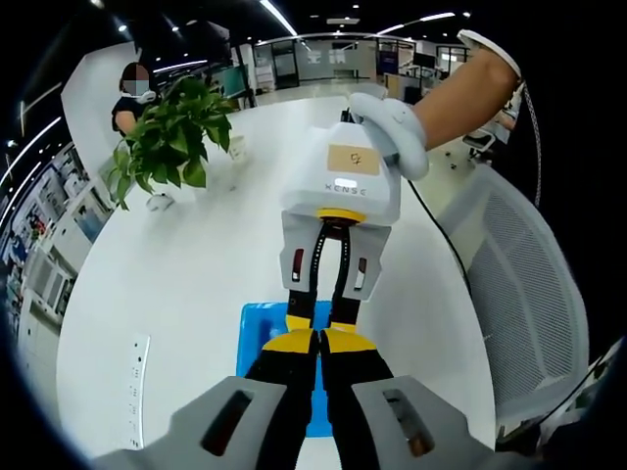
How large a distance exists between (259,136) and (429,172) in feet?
5.610

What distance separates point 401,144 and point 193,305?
37.7 cm

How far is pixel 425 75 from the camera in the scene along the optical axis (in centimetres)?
343.6

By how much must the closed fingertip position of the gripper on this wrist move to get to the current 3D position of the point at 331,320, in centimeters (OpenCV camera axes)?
(0.8, 1.0, 4.2)

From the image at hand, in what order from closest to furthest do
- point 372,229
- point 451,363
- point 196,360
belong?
point 372,229 < point 451,363 < point 196,360

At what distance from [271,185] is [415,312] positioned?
44.0 centimetres

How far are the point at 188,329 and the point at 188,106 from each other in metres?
0.484

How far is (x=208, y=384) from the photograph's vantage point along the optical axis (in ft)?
0.696

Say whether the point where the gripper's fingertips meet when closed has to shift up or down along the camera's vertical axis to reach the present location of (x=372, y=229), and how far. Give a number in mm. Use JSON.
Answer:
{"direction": "up", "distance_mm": 63}

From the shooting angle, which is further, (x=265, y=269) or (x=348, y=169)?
(x=265, y=269)

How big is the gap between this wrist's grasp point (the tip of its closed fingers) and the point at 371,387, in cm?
6.5

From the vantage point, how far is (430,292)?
0.287 meters

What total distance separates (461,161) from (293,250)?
8.814ft

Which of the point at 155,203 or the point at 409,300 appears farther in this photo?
the point at 155,203

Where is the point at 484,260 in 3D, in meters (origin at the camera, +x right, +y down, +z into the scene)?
(0.314, 0.047, 0.295)

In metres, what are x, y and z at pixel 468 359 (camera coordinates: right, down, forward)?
(0.220, 0.181, 0.200)

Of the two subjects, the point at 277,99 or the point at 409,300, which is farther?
the point at 277,99

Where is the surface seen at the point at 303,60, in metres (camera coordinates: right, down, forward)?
(-0.407, -4.838, 4.167)

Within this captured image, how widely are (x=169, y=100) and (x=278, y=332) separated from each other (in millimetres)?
576

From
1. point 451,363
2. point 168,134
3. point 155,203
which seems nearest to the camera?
point 451,363

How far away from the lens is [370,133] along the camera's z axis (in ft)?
0.323

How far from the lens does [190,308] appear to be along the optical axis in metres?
0.299

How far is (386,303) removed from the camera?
0.939ft

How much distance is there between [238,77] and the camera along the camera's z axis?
46.88 inches

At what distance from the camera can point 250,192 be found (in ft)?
1.664

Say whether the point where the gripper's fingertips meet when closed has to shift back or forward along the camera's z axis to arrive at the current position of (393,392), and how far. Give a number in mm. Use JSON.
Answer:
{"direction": "back", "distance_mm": 66}

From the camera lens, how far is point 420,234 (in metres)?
0.367
